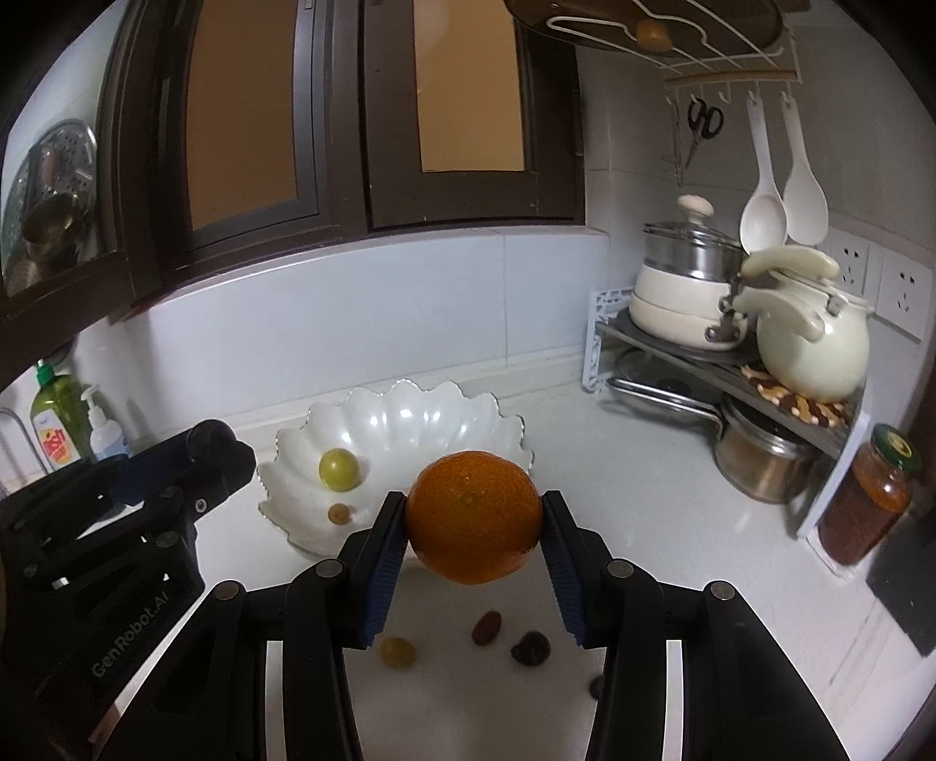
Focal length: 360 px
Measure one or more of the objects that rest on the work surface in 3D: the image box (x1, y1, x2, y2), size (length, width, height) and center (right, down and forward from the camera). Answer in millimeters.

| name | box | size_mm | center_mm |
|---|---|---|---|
| dark dried fruit | [511, 631, 550, 667] | [25, 21, 21] | [47, 198, 205] |

